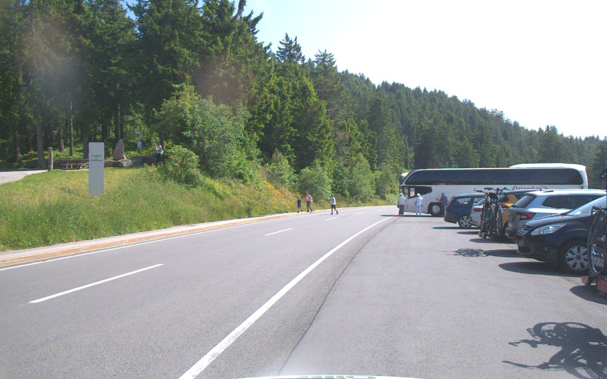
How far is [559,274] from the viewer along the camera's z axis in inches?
366

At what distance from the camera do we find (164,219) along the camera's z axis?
25.0m

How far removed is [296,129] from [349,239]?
4760 centimetres

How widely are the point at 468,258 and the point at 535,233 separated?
192cm

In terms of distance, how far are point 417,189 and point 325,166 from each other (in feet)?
90.9

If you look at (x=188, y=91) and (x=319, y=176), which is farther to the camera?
(x=319, y=176)

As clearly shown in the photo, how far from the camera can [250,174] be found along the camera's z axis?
43623 millimetres

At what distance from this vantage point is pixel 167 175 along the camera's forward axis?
32.2 meters

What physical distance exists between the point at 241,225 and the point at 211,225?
211cm

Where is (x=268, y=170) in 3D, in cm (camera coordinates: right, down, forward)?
(-402, -152, 5156)

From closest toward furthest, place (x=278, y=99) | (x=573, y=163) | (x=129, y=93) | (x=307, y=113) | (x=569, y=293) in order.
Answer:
(x=569, y=293) → (x=573, y=163) → (x=129, y=93) → (x=278, y=99) → (x=307, y=113)

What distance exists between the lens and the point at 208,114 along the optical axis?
119 ft

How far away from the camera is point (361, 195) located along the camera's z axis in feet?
258

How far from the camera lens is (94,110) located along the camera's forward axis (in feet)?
166

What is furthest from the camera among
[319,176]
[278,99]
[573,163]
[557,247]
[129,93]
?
[278,99]

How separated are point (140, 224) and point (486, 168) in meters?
24.9

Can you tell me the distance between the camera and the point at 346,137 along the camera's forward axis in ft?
256

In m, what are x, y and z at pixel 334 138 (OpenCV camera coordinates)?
(3.90, -6.96, 78.29)

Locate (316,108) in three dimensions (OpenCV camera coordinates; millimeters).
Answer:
(1116, -9780, 67024)

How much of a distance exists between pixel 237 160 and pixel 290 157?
21427 mm

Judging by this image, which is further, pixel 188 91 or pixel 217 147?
pixel 188 91

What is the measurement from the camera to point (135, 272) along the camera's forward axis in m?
10.2

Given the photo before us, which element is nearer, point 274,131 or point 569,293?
point 569,293
